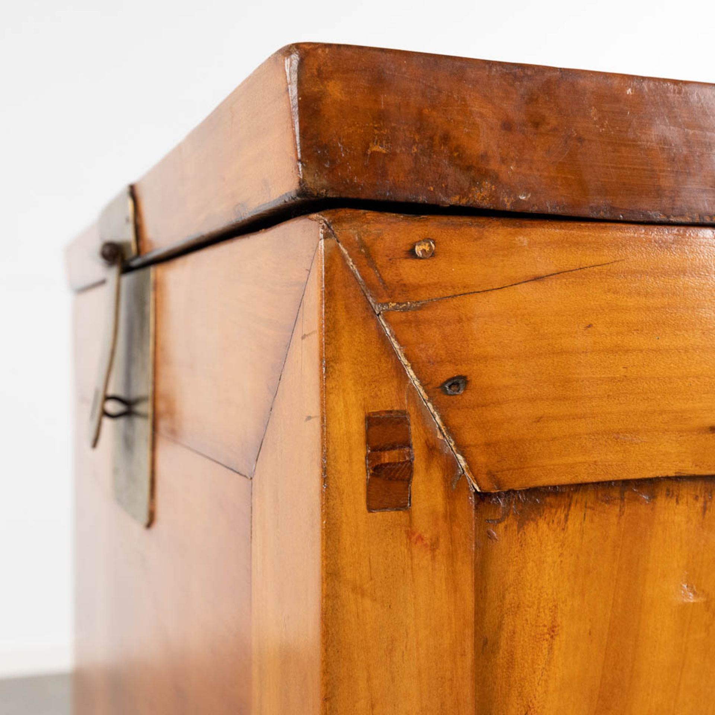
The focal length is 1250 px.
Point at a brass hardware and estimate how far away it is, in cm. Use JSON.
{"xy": [126, 363], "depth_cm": 61.2}
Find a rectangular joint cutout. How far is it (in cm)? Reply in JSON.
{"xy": [388, 460], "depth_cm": 36.4}
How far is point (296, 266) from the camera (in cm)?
37.4
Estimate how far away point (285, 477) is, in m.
0.389
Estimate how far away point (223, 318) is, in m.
0.451
